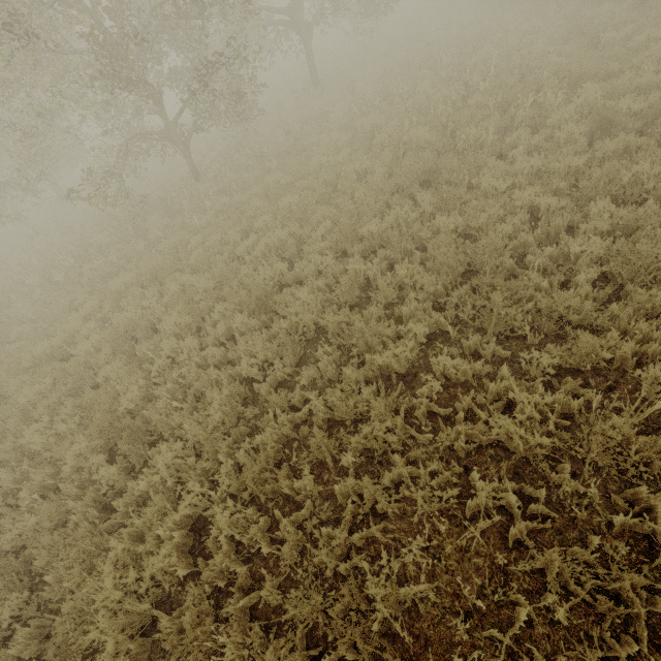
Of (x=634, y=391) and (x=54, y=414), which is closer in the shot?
(x=634, y=391)

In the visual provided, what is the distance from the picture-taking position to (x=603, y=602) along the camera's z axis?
2.51 metres

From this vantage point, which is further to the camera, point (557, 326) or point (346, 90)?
point (346, 90)

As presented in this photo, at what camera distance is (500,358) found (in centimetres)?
440

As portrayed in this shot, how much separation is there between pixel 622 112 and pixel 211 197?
10.2 meters

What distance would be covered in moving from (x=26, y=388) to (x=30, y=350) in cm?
166

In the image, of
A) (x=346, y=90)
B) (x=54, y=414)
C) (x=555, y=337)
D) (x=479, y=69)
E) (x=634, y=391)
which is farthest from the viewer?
(x=346, y=90)

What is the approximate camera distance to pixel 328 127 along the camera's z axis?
11602 millimetres

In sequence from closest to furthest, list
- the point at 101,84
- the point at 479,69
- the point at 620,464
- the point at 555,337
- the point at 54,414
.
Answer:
the point at 620,464 < the point at 555,337 < the point at 54,414 < the point at 101,84 < the point at 479,69

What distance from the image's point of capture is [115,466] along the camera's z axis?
198 inches

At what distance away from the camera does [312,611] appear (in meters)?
3.07

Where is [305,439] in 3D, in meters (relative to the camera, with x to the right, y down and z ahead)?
(-0.35, 1.51, 4.58)

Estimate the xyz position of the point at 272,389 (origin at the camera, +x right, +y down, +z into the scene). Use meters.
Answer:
(-0.90, 0.92, 5.12)

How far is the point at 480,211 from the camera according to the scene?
5859 mm

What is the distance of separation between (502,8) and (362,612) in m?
22.7

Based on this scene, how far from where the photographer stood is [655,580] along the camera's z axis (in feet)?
8.86

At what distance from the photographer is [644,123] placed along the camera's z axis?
21.4 ft

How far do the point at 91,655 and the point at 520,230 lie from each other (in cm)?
807

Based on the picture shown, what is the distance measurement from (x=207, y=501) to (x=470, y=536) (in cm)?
307

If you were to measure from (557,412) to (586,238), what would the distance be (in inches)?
110

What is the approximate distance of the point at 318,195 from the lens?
852 centimetres

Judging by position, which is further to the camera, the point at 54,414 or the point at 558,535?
the point at 54,414

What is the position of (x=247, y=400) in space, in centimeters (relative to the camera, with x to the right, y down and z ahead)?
(-135, 114, 538)
